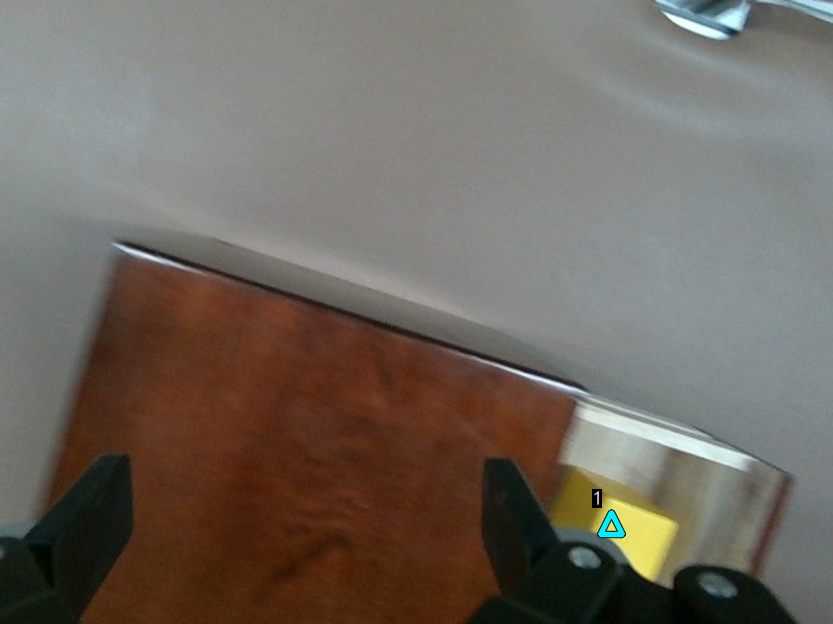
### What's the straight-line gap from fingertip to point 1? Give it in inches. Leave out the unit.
11.0

